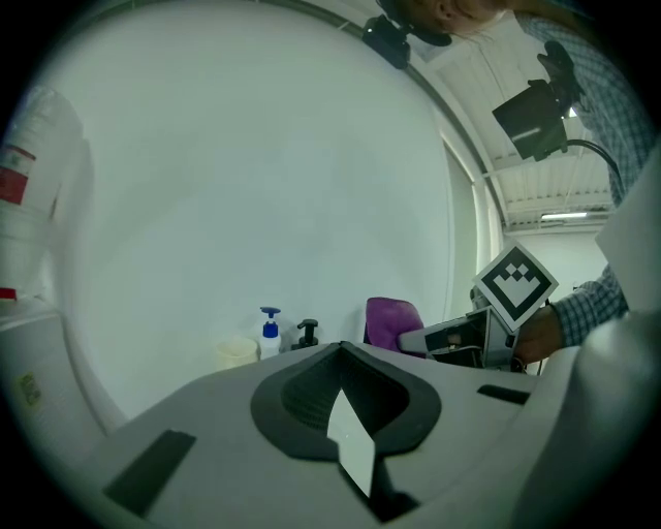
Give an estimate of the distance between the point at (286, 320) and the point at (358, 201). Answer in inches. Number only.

15.4

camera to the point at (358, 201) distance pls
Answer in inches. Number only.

17.9

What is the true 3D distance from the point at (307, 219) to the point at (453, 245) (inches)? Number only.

37.2

